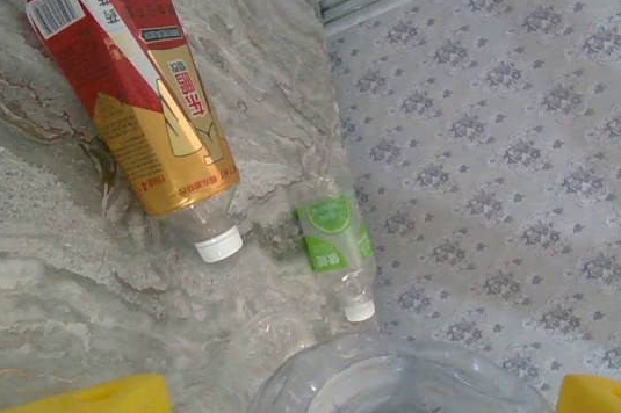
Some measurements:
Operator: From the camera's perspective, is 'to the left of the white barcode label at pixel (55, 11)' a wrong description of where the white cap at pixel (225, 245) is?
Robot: yes
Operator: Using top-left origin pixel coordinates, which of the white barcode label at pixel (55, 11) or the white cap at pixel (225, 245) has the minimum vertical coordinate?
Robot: the white barcode label
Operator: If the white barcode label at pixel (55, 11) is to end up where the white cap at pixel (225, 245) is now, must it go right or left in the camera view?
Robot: right
